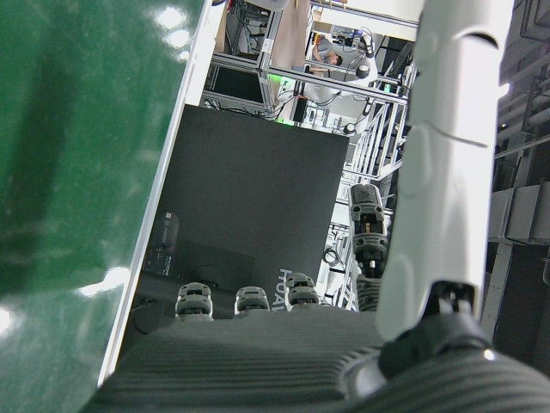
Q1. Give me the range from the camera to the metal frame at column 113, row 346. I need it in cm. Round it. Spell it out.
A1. twenty-three centimetres

